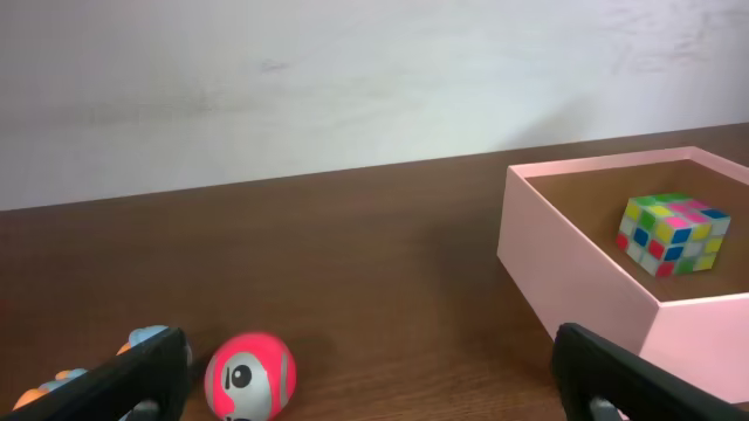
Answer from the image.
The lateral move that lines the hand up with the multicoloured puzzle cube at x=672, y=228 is 25.0 centimeters to the right.
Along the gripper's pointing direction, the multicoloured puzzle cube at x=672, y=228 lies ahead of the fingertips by 20.9 centimeters.
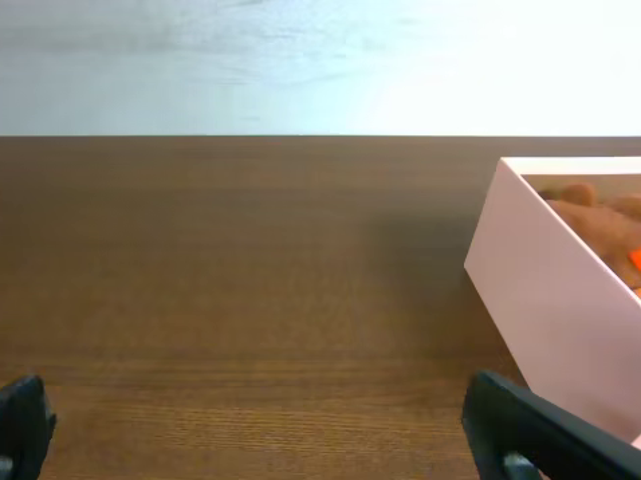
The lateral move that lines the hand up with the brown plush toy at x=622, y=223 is 23.3 centimeters to the right.
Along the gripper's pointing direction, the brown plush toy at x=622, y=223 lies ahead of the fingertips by 18.5 centimeters.
